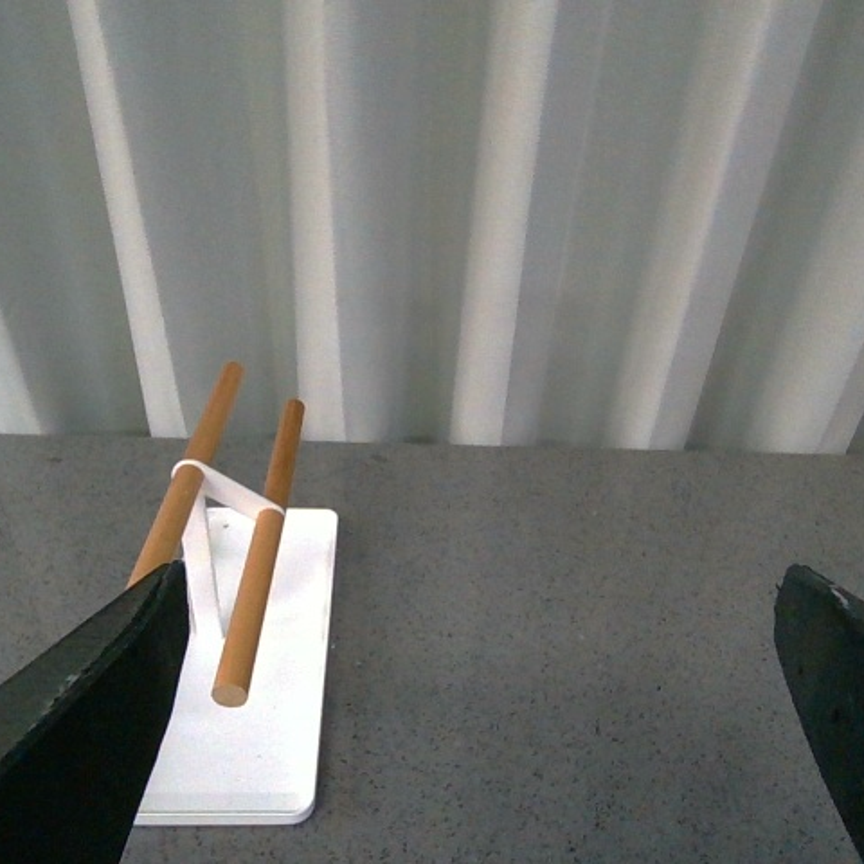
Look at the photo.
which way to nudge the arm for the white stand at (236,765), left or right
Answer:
left
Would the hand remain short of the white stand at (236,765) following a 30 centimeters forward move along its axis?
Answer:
no
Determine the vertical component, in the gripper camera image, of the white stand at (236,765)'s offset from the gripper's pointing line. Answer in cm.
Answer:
down by 27
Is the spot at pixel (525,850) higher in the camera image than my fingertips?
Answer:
no
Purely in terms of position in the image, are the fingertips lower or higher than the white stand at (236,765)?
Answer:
higher
